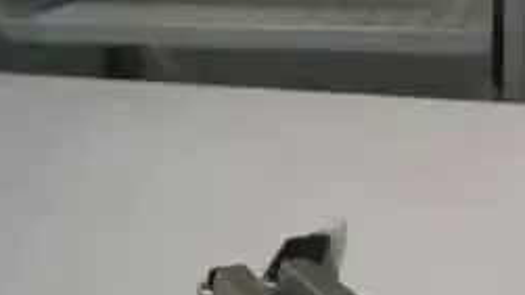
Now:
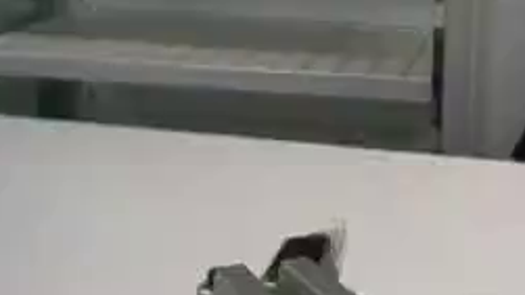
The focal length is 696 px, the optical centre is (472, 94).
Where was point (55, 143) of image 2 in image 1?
[129, 105]
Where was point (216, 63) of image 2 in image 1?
[275, 23]
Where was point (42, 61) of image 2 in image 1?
[108, 28]
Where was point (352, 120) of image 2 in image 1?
[409, 76]
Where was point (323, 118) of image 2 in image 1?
[380, 75]
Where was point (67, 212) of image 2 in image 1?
[147, 171]
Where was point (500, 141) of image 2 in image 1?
out of view
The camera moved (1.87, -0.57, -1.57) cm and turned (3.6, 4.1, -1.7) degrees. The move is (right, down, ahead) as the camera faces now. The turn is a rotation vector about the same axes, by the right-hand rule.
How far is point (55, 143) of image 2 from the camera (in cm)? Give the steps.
In image 1: (129, 105)
Lens distortion: small
With the camera's turn undone = (129, 105) rotated by (-3.6, -4.1, 1.7) degrees = (63, 139)
Disparity in x = 63 − 55 = 8 px, too small to triangulate
Estimated depth ≈ 66.4 cm
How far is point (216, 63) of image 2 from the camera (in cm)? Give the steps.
In image 1: (275, 23)
Lens distortion: small
With the camera's turn undone = (275, 23) rotated by (-3.6, -4.1, 1.7) degrees = (223, 59)
Disparity in x = 223 − 216 = 7 px, too small to triangulate
Estimated depth ≈ 119.5 cm
